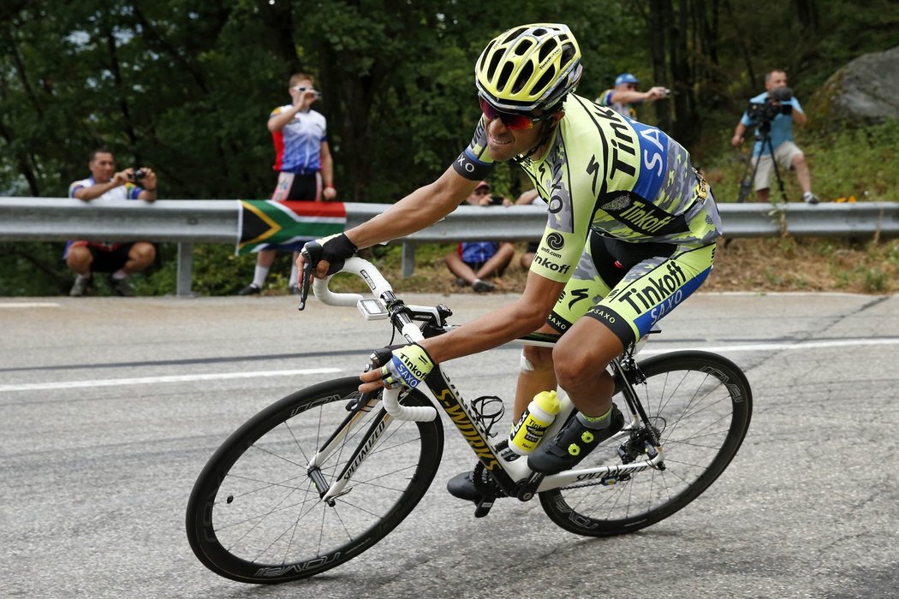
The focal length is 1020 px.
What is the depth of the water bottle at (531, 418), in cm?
386.9
